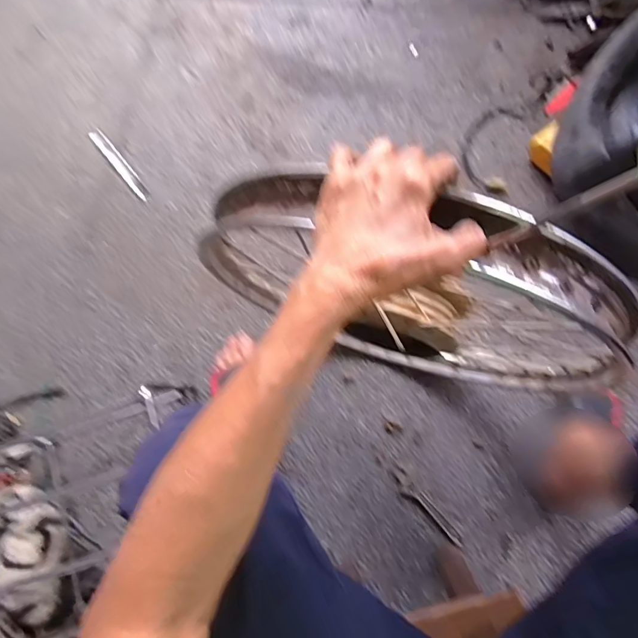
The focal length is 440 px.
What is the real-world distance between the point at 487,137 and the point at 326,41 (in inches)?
14.76

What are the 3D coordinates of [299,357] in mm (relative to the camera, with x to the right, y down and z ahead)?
(-11, 21, 246)

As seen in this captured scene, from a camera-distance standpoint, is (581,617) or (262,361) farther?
(581,617)

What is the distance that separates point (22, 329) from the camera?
2.583ft

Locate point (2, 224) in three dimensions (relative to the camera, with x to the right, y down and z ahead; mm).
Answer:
(-581, -173, 835)

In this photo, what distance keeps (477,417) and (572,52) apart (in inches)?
28.47

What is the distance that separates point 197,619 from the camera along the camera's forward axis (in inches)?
9.25

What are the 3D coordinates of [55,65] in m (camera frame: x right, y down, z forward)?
(-0.530, -0.510, 0.915)

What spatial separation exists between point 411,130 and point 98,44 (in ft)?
2.175

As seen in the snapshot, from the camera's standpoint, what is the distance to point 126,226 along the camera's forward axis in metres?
0.821

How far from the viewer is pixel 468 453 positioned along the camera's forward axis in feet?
2.335

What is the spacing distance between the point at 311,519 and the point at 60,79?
0.959 metres

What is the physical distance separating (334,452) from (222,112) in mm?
670

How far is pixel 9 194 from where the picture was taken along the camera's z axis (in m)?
0.843

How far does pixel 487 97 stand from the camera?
0.846 metres

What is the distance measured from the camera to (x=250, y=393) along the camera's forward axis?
24.2 cm

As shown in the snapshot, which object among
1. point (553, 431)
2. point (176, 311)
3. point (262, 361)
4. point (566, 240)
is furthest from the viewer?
point (176, 311)

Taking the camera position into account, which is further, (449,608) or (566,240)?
(449,608)

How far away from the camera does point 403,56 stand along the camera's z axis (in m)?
0.876

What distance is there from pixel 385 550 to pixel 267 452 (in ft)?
1.794

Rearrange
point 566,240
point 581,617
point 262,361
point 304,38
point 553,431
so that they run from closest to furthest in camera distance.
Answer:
point 262,361 → point 566,240 → point 581,617 → point 553,431 → point 304,38

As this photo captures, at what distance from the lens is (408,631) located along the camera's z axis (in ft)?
1.413

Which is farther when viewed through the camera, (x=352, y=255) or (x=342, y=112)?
(x=342, y=112)
